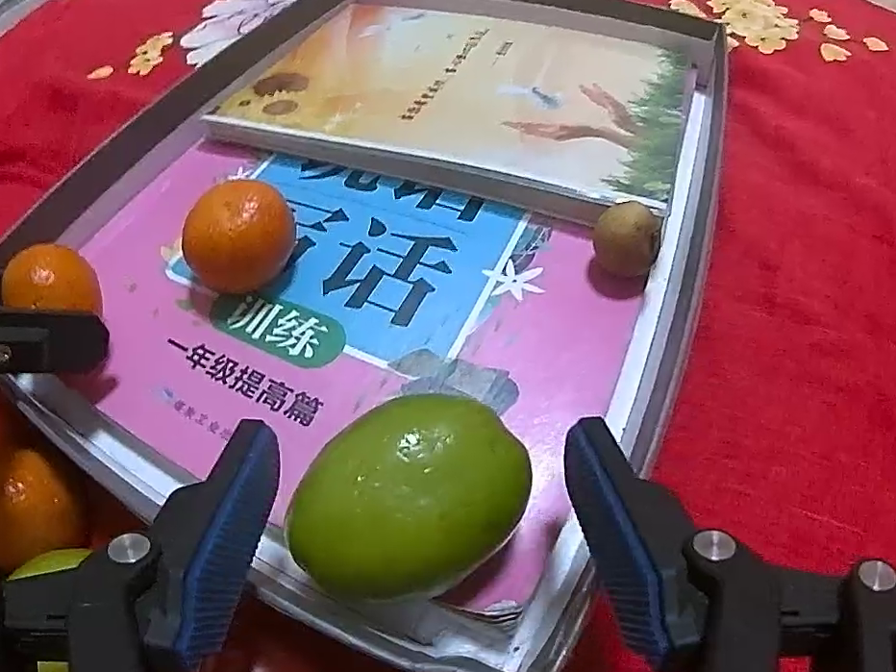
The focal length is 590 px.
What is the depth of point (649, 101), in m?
0.245
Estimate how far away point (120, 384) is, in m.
0.174
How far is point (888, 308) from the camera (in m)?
0.159
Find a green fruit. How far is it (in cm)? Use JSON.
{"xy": [413, 495], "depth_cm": 10.8}
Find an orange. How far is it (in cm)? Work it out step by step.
Position in the image: (237, 235)
Edges: (190, 268), (287, 203)
Apparent size = √((287 − 190)² + (268 − 203)²) = 117 px
Actual size ≈ 3.9 cm
Distance = focal length × actual size ÷ apparent size = 590 × 3.9 ÷ 117 = 19.7 cm
